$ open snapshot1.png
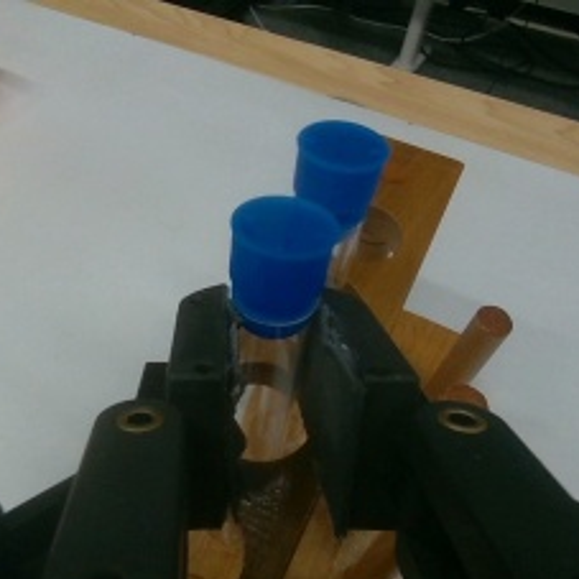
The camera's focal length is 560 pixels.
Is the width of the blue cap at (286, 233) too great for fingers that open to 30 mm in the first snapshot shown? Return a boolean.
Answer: false
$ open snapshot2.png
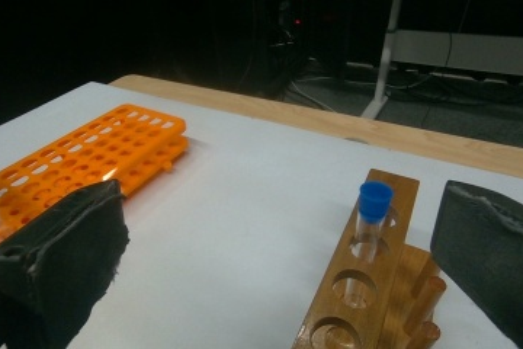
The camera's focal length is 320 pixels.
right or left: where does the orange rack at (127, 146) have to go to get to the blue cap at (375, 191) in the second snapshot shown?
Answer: right
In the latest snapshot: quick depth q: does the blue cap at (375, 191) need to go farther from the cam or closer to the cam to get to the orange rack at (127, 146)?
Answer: farther
